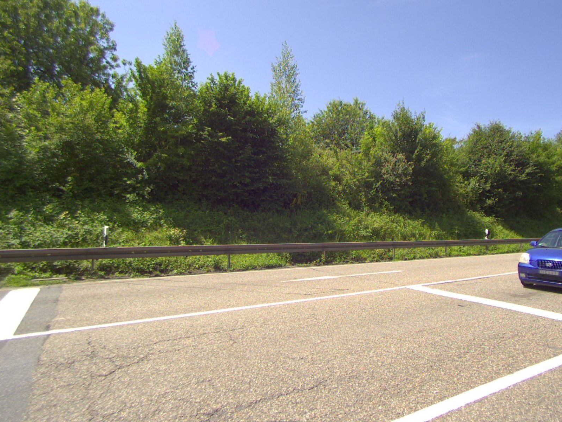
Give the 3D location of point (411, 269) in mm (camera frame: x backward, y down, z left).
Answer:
(-11137, 1811, -4235)

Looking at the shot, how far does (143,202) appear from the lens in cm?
1350

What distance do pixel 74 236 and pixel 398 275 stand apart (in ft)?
32.5

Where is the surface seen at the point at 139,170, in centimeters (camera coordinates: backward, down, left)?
(-1408, -159, 571)

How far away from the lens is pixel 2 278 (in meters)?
8.62

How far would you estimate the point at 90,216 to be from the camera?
1185cm

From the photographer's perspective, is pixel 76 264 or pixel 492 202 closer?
pixel 76 264

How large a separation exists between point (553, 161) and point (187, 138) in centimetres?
2952

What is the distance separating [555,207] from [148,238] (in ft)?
129

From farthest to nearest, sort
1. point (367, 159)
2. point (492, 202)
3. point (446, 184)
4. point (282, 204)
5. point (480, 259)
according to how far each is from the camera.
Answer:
point (492, 202), point (446, 184), point (367, 159), point (282, 204), point (480, 259)

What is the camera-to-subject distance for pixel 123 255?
9.86 metres

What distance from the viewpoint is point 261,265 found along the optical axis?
12013 mm

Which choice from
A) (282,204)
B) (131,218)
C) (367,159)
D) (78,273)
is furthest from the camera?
(367,159)

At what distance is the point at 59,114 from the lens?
44.0ft

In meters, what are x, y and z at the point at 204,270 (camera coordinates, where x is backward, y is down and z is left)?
(-10.71, 1.78, 2.35)

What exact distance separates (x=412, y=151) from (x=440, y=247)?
5.90 meters

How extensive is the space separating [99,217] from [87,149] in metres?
2.59

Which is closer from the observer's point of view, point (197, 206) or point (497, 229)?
point (197, 206)

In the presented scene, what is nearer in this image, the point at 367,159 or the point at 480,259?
the point at 480,259

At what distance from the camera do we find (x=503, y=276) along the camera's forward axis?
956 centimetres

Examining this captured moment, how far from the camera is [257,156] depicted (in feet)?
50.9

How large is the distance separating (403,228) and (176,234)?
1237cm

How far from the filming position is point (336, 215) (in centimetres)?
1754
